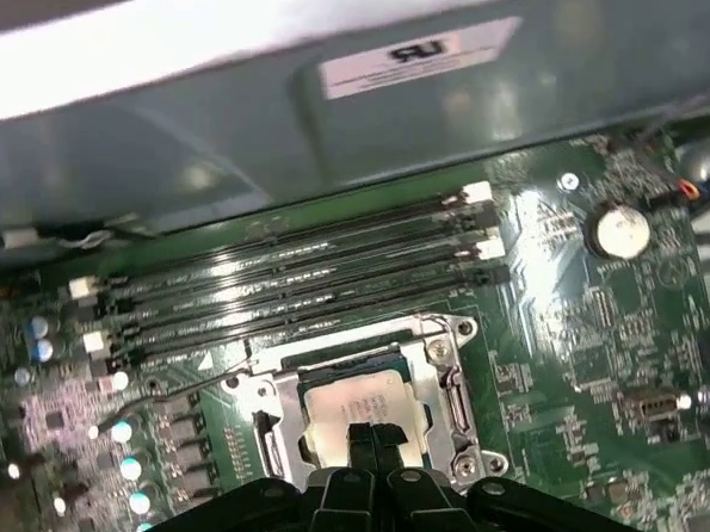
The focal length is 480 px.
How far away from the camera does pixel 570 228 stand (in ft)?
0.612

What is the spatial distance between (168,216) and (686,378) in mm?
209

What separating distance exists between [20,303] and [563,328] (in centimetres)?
21.7

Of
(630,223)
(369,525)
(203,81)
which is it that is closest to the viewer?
(203,81)

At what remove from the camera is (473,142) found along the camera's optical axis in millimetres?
161

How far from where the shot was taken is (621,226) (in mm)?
180

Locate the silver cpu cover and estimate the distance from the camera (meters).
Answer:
(444, 372), 0.183 meters

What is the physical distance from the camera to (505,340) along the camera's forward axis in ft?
0.614

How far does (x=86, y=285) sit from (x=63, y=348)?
38 millimetres

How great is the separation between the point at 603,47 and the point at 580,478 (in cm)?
16.5

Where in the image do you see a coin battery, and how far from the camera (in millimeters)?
(618, 226), 180 millimeters

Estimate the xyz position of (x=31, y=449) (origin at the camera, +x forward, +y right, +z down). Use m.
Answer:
(0.187, -0.131, 0.074)

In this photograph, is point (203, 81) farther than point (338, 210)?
No

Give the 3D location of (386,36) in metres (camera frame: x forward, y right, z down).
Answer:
(0.066, 0.004, -0.032)

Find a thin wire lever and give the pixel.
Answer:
(168,396)

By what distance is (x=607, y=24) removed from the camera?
0.082 meters

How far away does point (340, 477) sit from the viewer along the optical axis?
0.371 feet

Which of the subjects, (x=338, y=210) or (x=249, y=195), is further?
(x=338, y=210)

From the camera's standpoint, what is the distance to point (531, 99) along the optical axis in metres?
0.120

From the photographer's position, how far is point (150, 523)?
7.33 inches
